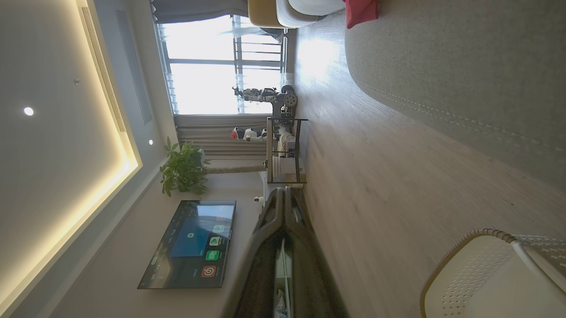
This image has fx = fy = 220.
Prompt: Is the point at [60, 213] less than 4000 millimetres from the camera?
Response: yes

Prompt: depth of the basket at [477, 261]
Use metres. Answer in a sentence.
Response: The distance between the lens and the basket at [477, 261] is 0.342 metres.

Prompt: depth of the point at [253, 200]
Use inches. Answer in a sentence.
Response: Looking through the camera, the point at [253, 200] is about 112.4 inches away.

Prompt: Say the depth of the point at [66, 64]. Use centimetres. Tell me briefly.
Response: The depth of the point at [66, 64] is 240.5 centimetres.

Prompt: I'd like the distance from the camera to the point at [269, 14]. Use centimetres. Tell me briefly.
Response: The point at [269, 14] is at a depth of 238.0 centimetres.

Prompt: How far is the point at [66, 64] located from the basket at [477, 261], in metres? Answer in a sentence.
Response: The segment joining the point at [66, 64] and the basket at [477, 261] has a length of 3.660 metres.

